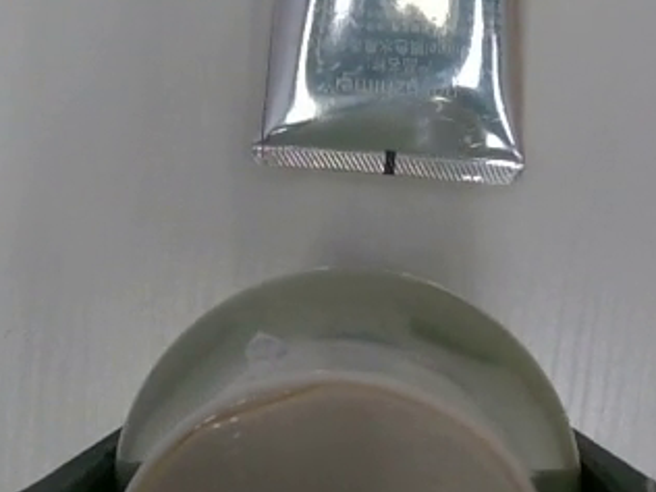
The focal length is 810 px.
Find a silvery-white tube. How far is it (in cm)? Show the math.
Pixel: (391, 67)
Opposite edges: (277, 11), (513, 11)
Size in the image = 513 - 277 = 236 px
Physical size ≈ 6.4 cm
Distance from the camera = focal length · physical size / size in the image = 810 · 6.4 / 236 = 22.0 cm
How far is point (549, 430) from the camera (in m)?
0.13
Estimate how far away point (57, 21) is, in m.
0.23
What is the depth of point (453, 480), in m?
0.09
